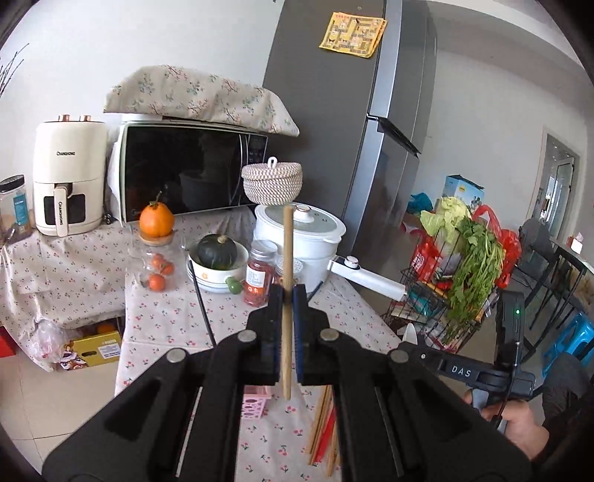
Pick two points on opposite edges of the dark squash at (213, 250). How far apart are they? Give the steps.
Actual span ≈ 9.8 cm
Edges: (196, 247), (236, 255)
Apparent span = sqrt((236 - 196)^2 + (255 - 247)^2) = 41 px
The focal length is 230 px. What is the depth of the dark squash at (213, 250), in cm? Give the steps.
Distance = focal length * actual span / apparent span = 230 * 9.8 / 41 = 55.0 cm
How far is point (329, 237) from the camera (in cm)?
50.5
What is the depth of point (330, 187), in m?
0.79
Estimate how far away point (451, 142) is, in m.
2.04
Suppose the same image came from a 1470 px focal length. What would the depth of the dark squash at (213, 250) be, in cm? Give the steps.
Distance = focal length * actual span / apparent span = 1470 * 9.8 / 41 = 351.4 cm
